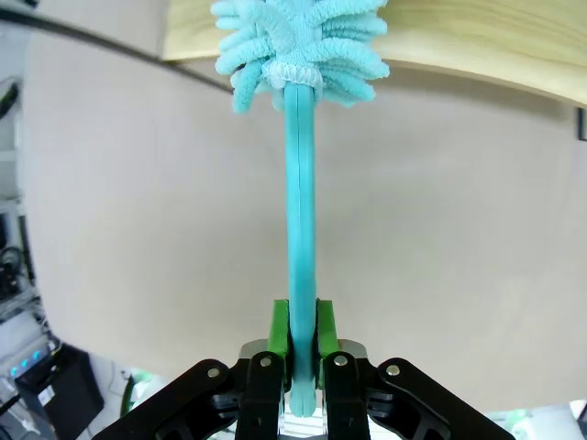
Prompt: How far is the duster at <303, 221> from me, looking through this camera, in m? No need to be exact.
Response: Around 0.12 m

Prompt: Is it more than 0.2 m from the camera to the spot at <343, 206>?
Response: Yep

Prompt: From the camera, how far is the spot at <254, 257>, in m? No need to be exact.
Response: Around 0.37 m

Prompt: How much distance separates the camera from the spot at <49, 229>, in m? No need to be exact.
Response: Around 0.42 m

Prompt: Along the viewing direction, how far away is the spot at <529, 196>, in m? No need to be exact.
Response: Around 0.31 m

